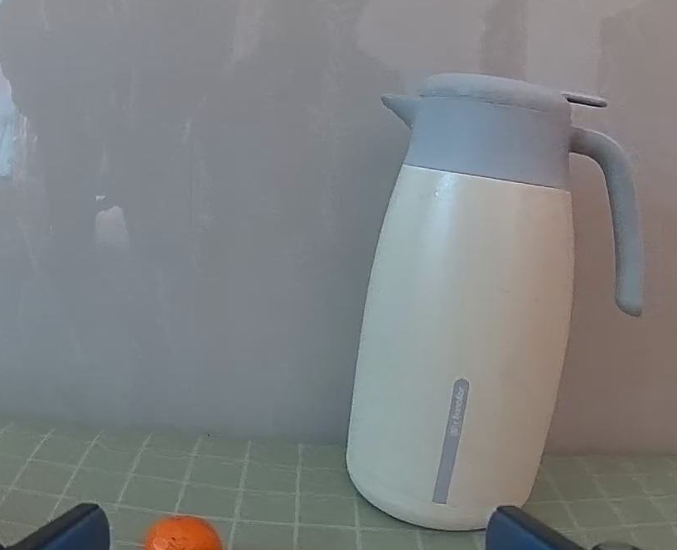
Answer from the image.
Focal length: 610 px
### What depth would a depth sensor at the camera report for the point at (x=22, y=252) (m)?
0.454

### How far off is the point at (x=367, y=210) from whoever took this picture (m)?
0.458

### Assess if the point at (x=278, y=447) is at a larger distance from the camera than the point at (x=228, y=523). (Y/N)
Y

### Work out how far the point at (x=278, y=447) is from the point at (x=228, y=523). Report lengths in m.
0.103

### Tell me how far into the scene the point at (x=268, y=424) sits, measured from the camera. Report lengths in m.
0.485

